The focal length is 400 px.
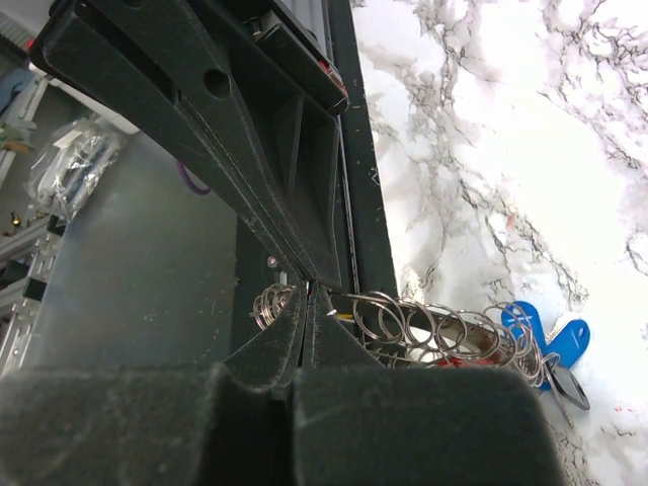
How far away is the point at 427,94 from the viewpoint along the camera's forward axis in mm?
373

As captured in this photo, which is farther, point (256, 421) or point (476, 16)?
point (476, 16)

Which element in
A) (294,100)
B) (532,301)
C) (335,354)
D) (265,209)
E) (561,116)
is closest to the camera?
(335,354)

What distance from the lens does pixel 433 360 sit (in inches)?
10.08

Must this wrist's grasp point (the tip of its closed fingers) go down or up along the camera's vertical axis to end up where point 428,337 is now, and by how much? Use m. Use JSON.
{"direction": "down", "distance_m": 0.040}

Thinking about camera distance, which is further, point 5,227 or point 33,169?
point 5,227

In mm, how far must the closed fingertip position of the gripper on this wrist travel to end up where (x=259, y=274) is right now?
238

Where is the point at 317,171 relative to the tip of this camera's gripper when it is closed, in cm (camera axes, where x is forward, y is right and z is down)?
(2.2, 0.2, -5.1)

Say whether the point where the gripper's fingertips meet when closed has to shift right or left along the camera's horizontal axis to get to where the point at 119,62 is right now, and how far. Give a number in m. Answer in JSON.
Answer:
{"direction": "left", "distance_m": 0.057}

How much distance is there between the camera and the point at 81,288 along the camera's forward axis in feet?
1.79

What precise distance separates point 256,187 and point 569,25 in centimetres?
33.4

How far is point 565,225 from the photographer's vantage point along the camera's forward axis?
260 mm

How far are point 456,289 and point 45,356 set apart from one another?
21.02 inches

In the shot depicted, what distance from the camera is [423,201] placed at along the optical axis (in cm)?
32.4

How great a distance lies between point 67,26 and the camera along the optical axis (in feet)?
0.36

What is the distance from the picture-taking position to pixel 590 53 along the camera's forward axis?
0.998 ft

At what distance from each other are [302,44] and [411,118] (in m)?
0.24

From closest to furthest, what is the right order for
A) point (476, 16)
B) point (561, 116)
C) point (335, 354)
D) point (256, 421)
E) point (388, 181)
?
1. point (256, 421)
2. point (335, 354)
3. point (561, 116)
4. point (388, 181)
5. point (476, 16)

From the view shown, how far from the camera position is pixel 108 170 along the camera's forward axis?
2.175ft

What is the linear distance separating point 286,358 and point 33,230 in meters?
0.75

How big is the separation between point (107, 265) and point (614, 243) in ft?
1.82

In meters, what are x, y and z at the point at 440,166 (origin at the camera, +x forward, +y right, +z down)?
(0.331, 0.095, -0.065)

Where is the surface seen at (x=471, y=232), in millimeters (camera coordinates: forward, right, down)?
(292, 107, -9)

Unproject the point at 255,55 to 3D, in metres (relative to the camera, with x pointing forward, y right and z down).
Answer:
(0.142, -0.026, -0.068)

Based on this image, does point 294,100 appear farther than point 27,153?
No

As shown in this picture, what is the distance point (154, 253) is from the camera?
48.8 cm

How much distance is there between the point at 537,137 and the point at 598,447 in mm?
209
